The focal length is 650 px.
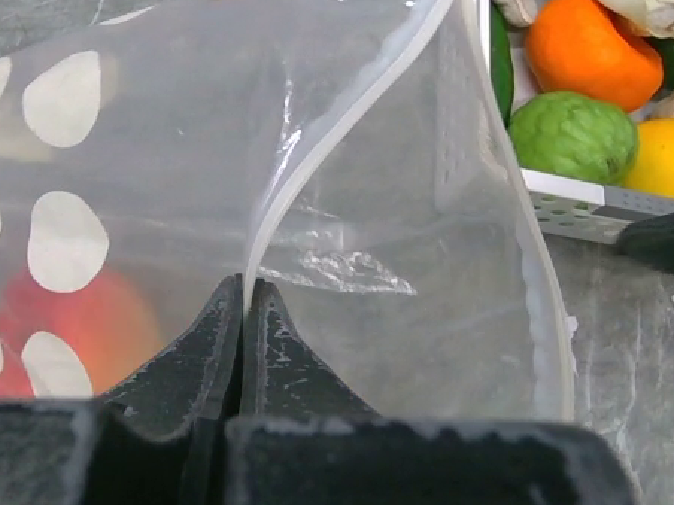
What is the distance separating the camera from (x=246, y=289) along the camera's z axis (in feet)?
0.427

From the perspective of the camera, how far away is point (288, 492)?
0.105 feet

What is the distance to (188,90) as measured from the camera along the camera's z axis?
16.5cm

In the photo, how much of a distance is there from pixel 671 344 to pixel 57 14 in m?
0.422

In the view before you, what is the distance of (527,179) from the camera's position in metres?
0.313

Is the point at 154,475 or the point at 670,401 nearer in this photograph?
the point at 154,475

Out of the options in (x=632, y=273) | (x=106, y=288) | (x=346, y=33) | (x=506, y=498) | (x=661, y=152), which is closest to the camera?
(x=506, y=498)

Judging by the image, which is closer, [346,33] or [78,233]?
[346,33]

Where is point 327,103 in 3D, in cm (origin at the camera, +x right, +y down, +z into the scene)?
(-0.2, -3.5, 14.8)

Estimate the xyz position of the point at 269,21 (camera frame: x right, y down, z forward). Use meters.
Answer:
(-0.017, -0.058, 0.157)

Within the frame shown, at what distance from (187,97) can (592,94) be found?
29.5cm

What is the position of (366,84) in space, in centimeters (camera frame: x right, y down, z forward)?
(0.6, -3.7, 14.2)

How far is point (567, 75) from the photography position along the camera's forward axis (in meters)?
0.386

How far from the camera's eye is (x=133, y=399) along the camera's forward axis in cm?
7.8

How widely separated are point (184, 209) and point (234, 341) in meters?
0.074

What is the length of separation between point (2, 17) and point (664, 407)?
0.452m

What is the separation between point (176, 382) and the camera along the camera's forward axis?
85 millimetres

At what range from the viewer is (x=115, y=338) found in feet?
0.599

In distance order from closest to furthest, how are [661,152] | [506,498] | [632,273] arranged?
[506,498]
[661,152]
[632,273]

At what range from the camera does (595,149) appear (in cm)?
34.7

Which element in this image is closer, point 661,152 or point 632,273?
point 661,152

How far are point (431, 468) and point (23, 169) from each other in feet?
0.604

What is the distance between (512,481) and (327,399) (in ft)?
0.164
